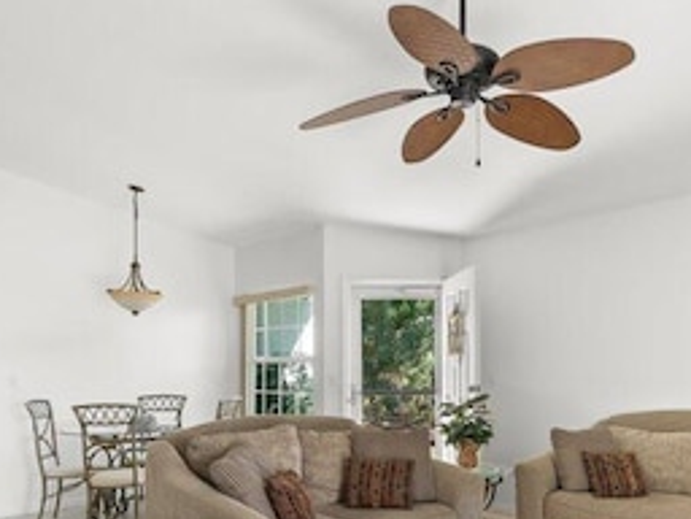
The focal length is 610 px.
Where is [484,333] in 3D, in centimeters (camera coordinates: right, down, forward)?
(129, 71, 537)

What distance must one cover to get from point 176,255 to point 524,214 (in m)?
3.61

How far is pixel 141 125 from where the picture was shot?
4.25 m

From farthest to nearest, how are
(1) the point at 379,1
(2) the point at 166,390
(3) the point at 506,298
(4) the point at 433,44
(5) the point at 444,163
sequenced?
(2) the point at 166,390, (3) the point at 506,298, (5) the point at 444,163, (1) the point at 379,1, (4) the point at 433,44

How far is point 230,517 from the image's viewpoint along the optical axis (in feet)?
7.53

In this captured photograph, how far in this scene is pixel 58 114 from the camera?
168 inches

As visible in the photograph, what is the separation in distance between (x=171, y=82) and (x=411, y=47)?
193 centimetres

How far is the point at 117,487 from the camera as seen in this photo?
14.3 ft

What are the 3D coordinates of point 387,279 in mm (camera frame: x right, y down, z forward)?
(423, 243, 5554)

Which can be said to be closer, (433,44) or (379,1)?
(433,44)

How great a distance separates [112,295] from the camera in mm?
5619

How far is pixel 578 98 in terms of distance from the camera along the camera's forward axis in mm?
3234

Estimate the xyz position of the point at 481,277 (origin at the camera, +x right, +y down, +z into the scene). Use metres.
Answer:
(1.28, 0.21, 5.50)

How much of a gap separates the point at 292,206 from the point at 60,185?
1972 millimetres

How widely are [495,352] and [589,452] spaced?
6.05 feet

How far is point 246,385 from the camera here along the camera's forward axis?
6.84 meters

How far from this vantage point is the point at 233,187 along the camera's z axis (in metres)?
5.16

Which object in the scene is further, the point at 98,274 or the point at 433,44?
the point at 98,274

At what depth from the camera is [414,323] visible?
5483 mm

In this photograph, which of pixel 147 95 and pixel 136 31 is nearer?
pixel 136 31

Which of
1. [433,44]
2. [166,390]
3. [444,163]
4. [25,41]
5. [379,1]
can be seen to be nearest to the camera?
[433,44]

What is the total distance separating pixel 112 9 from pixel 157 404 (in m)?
4.04

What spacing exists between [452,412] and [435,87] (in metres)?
2.80
